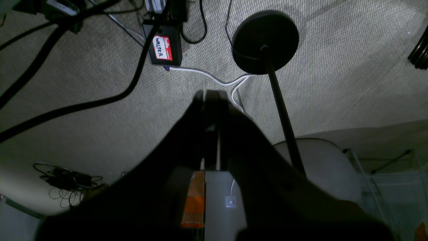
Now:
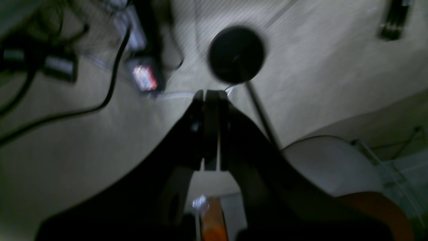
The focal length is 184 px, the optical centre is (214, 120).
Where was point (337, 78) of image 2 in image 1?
[356, 90]
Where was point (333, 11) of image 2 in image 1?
[382, 21]
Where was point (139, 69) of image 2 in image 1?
[156, 37]
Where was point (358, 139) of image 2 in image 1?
[350, 148]
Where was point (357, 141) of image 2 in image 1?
[349, 150]
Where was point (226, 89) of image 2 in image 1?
[242, 77]
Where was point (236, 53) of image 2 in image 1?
[266, 41]
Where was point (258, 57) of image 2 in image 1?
[288, 51]
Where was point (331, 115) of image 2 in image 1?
[335, 122]
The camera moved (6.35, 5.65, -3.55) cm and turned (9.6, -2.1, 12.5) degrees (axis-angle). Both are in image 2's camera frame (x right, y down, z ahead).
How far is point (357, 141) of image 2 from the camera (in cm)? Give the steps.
In image 1: (349, 150)
Lens distortion: small
Without the rotation = (349, 150) rotated by (-9.6, 2.1, -12.5) degrees = (371, 151)
Disparity in x = 371 - 357 = 14 px
Pixels from centre = 371 - 214 = 157 px
Depth = (focal length × move right - pixels from centre × move ahead) / disparity = (184 × 6.35 - 157 × (-3.55)) / 14 = (1168.4 - (-557.35)) / 14 = 1725.75 / 14 = 123.3 cm
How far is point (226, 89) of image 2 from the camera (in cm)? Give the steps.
In image 1: (242, 77)
Lens distortion: small
Without the rotation = (242, 77) rotated by (-9.6, 2.1, -12.5) degrees = (242, 103)
Disparity in x = 242 - 226 = 16 px
Pixels from centre = 242 - 214 = 28 px
Depth = (focal length × move right - pixels from centre × move ahead) / disparity = (184 × 6.35 - 28 × (-3.55)) / 16 = (1168.4 - (-99.4)) / 16 = 1267.8 / 16 = 79.2 cm
